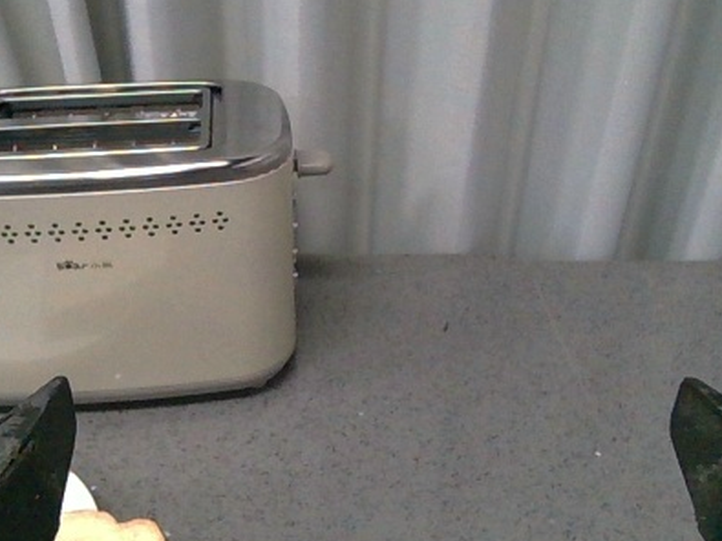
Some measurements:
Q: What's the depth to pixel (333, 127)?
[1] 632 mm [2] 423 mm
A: 1
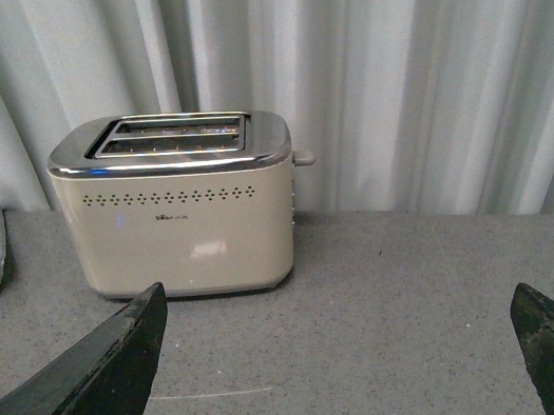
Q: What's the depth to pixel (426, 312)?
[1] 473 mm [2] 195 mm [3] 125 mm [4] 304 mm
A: 1
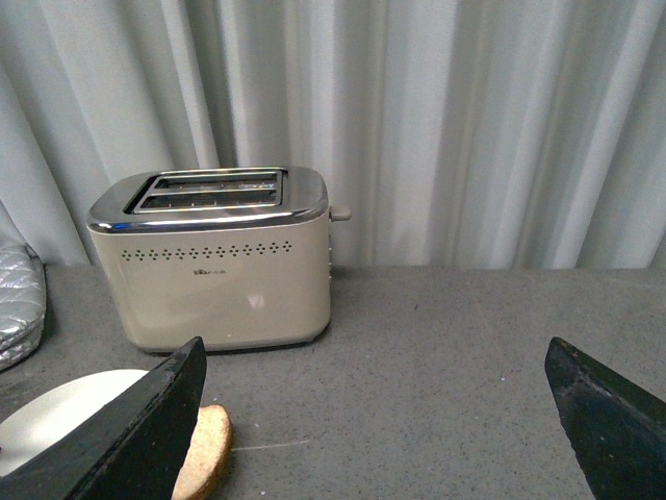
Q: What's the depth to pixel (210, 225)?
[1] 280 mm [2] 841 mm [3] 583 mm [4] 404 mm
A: 4
